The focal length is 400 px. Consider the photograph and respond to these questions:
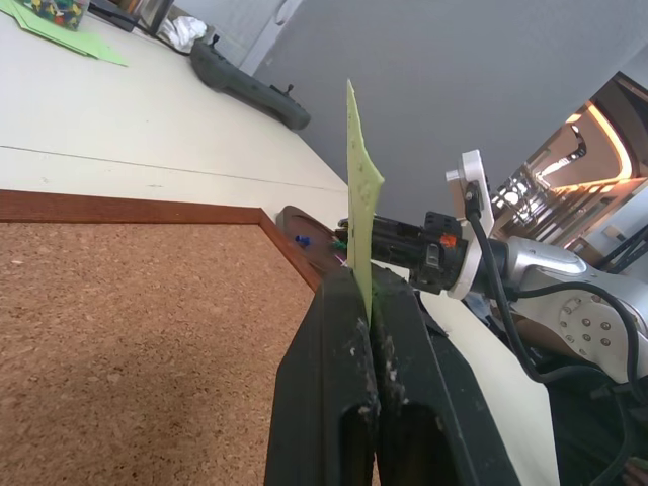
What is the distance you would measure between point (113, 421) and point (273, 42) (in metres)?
0.807

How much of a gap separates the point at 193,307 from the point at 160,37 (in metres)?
0.543

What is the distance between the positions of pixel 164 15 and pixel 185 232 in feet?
1.588

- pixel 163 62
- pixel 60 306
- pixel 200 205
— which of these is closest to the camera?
pixel 60 306

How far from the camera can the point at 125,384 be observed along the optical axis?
14.3 centimetres

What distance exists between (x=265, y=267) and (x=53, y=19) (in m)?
0.326

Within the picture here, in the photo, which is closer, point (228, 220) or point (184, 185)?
point (228, 220)

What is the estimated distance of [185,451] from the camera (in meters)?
0.139

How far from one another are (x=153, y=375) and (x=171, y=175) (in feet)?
0.657

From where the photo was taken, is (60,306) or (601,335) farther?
(601,335)

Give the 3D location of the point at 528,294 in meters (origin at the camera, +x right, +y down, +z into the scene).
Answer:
(0.161, 0.039, 0.312)

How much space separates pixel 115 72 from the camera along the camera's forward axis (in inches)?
15.12

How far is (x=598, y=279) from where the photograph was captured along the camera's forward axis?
299 millimetres

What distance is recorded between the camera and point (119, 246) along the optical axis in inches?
7.62

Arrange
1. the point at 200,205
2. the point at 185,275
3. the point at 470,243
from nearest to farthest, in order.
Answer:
the point at 185,275 < the point at 200,205 < the point at 470,243

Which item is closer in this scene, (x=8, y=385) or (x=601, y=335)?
(x=8, y=385)

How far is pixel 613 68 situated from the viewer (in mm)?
665

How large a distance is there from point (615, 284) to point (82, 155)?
39.1 centimetres

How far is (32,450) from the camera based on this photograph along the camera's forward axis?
4.36 inches

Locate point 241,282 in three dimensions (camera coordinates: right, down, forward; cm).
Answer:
(-5.0, 2.3, 23.7)

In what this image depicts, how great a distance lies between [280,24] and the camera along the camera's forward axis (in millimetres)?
777

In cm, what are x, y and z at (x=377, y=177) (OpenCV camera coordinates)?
(1.1, -1.4, 8.2)

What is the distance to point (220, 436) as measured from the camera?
0.499 feet
